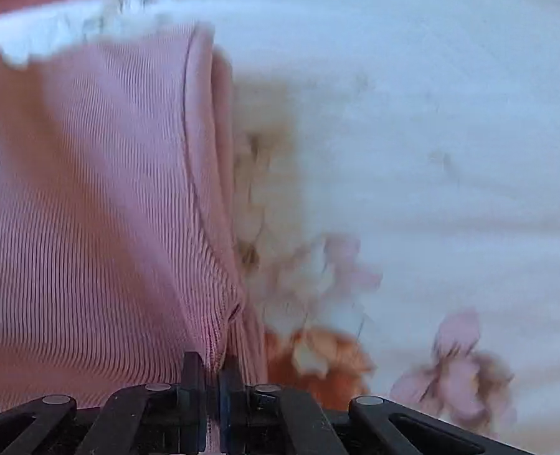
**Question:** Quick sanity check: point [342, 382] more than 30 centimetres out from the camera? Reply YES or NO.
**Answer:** NO

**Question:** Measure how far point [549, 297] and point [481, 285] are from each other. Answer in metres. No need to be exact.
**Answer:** 0.04 metres

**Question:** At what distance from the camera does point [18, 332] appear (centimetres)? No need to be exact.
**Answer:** 13 centimetres

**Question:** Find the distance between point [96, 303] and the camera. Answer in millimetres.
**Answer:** 145 millimetres

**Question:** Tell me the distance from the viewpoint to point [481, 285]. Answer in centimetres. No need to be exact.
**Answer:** 21 centimetres

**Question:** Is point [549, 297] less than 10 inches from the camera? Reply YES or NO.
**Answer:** YES

